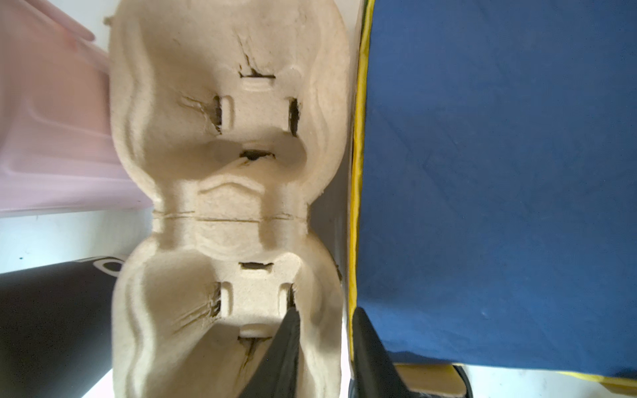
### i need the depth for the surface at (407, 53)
Approximately 11.5 cm.

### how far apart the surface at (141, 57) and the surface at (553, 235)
Approximately 22.0 cm.

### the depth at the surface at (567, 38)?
Approximately 11.6 cm.

